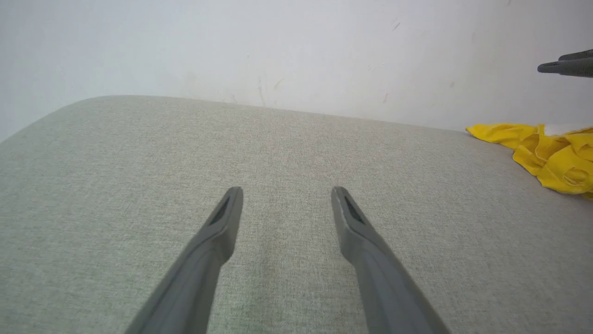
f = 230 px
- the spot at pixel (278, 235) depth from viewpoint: 0.158 m
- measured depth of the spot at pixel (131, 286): 0.126 m
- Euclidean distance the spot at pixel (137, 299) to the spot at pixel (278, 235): 0.086 m
